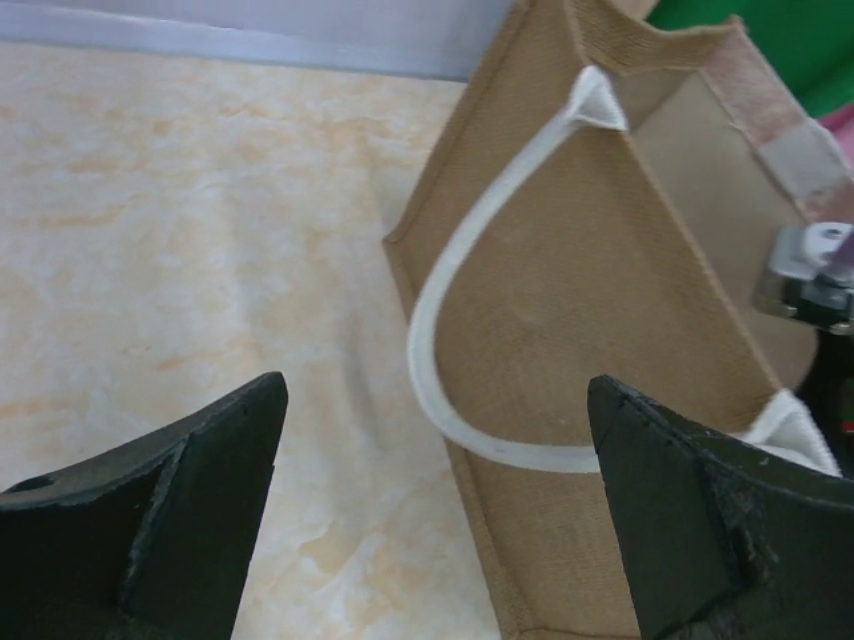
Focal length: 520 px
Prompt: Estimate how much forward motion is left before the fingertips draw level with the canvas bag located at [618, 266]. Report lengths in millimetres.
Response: That'd be 92 mm.

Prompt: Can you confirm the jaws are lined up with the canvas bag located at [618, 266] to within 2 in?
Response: no

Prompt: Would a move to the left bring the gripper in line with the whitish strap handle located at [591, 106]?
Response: no

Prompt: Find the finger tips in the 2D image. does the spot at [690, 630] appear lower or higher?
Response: The spot at [690, 630] is lower in the 2D image.

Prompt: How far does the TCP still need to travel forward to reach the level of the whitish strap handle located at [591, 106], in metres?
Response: About 0.133 m.

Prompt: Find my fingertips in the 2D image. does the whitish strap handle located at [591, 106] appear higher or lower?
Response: The whitish strap handle located at [591, 106] is higher in the 2D image.

